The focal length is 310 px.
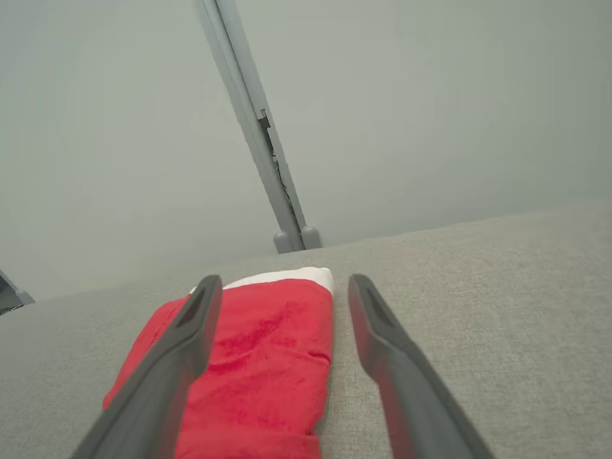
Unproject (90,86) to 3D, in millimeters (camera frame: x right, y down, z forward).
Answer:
(-436, -291, 623)

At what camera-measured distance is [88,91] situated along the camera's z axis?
0.63 m

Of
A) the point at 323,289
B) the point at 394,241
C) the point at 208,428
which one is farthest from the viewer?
the point at 394,241

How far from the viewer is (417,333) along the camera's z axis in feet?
0.73

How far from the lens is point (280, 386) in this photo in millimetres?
177

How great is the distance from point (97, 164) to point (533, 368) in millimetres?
843

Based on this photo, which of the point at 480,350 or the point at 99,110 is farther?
the point at 99,110

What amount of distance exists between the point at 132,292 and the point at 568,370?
460 millimetres

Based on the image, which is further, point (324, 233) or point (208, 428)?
point (324, 233)

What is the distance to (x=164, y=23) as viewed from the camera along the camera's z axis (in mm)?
560

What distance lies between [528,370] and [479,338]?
32 millimetres

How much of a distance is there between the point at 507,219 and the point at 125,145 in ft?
2.34

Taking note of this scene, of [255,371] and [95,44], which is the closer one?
[255,371]

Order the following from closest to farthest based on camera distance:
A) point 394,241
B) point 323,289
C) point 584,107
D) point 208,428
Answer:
1. point 208,428
2. point 323,289
3. point 394,241
4. point 584,107

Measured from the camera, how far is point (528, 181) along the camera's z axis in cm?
61.3

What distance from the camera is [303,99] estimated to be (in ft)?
1.95

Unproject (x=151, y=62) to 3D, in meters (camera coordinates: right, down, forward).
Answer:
(-0.291, -0.315, 0.593)

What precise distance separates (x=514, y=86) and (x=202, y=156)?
575 millimetres

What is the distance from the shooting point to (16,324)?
44.7cm

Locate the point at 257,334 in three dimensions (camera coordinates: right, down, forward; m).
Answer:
(-0.035, 0.075, 0.218)

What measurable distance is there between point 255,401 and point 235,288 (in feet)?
0.39

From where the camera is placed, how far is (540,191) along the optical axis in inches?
24.34

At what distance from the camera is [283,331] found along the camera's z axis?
0.701ft
